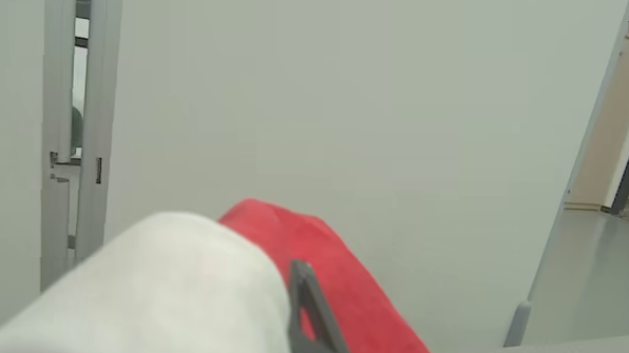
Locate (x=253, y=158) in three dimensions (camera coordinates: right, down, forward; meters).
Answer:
(-0.090, -0.025, 0.772)

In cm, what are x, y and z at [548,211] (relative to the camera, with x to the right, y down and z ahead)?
(48.8, 7.7, 114.2)

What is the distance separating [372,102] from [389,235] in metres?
0.245

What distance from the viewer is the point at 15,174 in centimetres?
61.4

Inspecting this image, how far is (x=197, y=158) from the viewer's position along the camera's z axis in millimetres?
728

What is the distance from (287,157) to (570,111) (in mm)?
623

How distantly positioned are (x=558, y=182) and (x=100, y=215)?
0.915 m

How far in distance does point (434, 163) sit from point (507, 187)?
0.664ft

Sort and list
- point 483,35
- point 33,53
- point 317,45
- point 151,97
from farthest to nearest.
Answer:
point 483,35, point 317,45, point 151,97, point 33,53

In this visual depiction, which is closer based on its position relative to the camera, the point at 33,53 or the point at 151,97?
the point at 33,53

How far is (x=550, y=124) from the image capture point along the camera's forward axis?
3.526 feet

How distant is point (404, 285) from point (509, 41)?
1.539ft

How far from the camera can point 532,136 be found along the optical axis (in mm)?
1059

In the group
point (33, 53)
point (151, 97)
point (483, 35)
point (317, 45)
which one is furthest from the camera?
point (483, 35)

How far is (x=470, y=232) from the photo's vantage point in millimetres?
1046

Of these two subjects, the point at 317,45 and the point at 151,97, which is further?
the point at 317,45

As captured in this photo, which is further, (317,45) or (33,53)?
(317,45)

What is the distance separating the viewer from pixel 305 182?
0.827 m

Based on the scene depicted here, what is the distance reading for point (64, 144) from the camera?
0.640 metres

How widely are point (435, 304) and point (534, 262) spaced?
26.8 centimetres

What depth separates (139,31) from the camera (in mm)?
653

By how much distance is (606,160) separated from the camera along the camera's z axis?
12.590 feet

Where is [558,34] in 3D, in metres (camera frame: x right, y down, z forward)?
(0.439, -0.254, 1.015)
